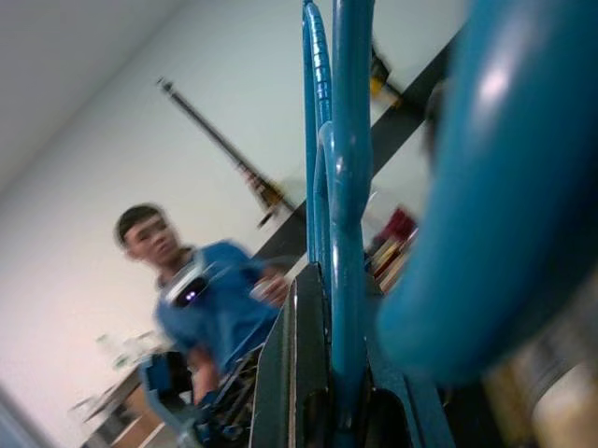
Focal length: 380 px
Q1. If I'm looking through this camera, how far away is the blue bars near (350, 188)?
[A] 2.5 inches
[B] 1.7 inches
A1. A

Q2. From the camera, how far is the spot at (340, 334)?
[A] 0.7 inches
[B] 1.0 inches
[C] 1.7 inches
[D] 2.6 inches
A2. D

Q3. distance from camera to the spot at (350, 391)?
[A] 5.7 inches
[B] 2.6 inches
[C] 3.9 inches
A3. B

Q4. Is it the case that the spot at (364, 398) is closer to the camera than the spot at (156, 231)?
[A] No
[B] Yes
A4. B

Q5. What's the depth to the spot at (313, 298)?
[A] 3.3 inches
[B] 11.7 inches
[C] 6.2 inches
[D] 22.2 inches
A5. A

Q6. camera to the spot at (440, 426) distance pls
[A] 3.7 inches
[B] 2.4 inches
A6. B

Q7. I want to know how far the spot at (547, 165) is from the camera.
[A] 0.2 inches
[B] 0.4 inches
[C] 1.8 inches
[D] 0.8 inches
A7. C

